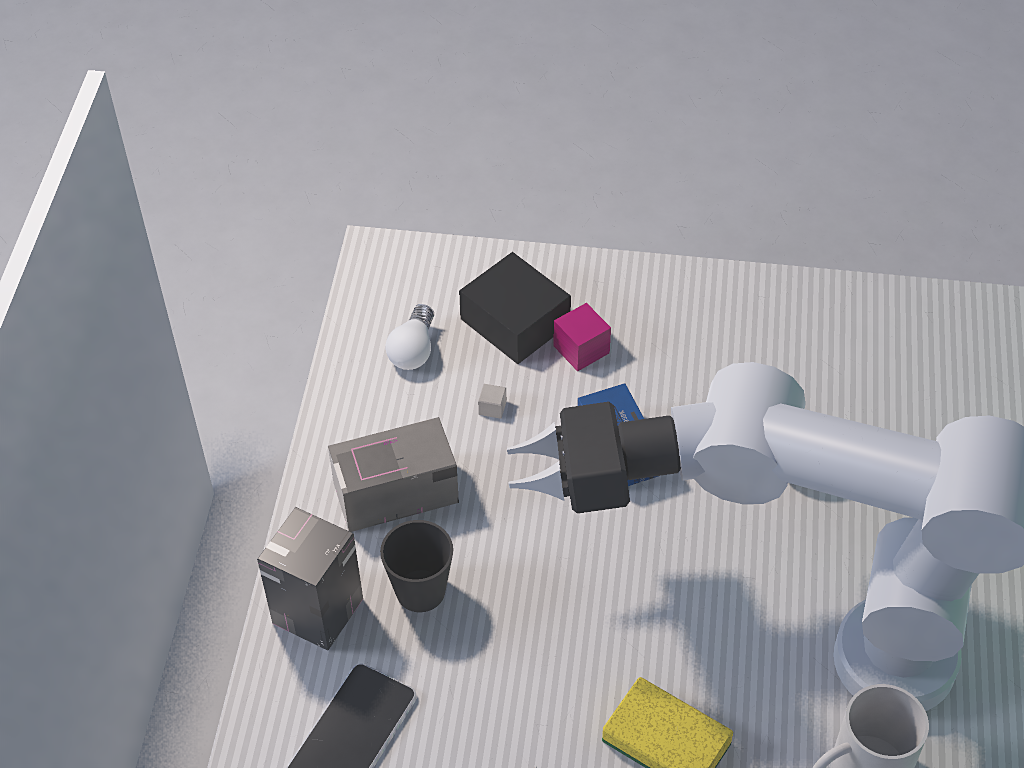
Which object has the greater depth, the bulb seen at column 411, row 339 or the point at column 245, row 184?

point at column 245, row 184

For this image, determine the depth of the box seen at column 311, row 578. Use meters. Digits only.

1.66

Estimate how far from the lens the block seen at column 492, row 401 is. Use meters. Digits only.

1.92

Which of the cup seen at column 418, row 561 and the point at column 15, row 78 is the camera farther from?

point at column 15, row 78

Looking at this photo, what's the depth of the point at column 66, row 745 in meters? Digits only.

2.08

